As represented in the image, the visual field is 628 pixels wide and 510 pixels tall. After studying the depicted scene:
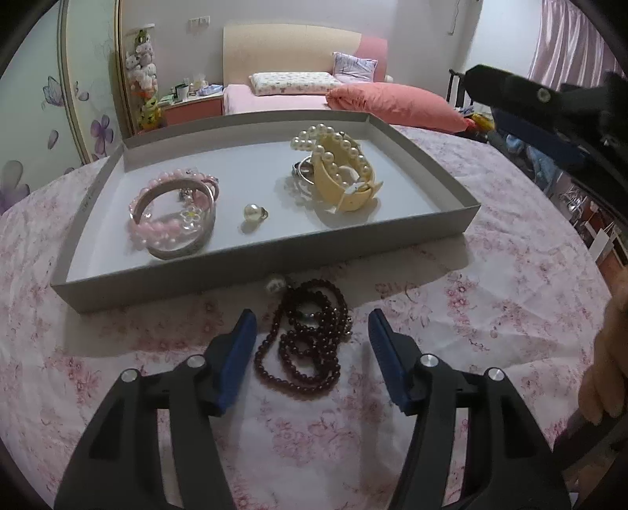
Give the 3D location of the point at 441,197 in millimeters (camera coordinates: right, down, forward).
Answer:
(126, -58, 208)

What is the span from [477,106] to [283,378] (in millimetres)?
3063

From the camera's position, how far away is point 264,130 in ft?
0.828

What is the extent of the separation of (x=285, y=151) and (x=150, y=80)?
6.184ft

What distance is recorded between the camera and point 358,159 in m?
0.195

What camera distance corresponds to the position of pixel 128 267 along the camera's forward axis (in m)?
0.132

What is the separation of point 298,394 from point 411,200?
18.9 centimetres

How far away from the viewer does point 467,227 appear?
0.612 ft

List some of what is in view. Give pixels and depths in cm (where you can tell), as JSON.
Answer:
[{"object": "small white bead", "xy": [274, 285], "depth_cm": 13.3}, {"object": "dark red bead necklace", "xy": [310, 345]}, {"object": "floral bedspread", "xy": [491, 314], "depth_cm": 14.0}, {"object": "pearl bracelet", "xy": [334, 149]}, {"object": "silver bangle", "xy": [173, 220]}]

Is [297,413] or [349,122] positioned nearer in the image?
[297,413]

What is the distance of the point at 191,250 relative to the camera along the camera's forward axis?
0.471 ft

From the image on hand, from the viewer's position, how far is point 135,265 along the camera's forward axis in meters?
0.134

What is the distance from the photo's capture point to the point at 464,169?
0.292 m

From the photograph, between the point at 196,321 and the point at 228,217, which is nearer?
the point at 196,321

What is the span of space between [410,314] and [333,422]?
0.078m

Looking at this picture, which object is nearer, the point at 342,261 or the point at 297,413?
the point at 297,413

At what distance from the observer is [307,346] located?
117 millimetres

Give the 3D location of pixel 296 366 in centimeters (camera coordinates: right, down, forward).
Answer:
(-0.8, 5.5, 11.1)
